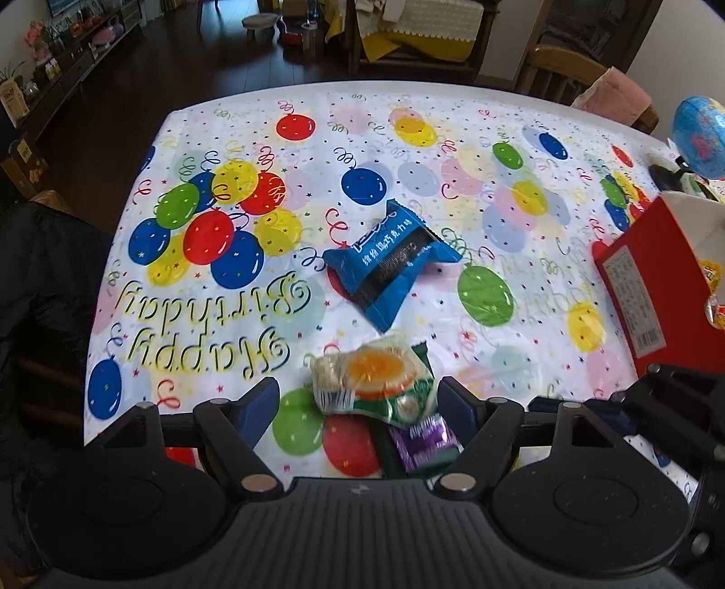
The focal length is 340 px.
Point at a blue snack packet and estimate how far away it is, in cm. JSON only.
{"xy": [391, 260], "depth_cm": 21.3}
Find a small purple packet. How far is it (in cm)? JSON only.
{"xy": [423, 442], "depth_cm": 18.1}
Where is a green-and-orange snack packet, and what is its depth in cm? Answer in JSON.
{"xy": [373, 376], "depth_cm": 17.3}
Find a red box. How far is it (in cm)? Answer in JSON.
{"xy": [635, 290], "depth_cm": 22.9}
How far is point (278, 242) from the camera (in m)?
0.25
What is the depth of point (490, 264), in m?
0.26
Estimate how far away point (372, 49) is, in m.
1.45
